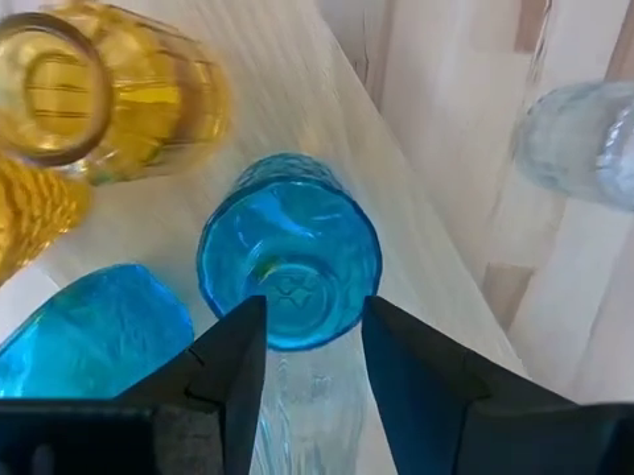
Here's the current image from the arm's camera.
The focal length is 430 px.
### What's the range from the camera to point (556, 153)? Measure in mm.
237mm.

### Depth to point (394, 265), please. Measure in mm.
236mm.

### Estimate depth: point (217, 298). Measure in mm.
124mm.

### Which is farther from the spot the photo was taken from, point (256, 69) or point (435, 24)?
Point (435, 24).

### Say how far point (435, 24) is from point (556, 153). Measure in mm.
97mm.

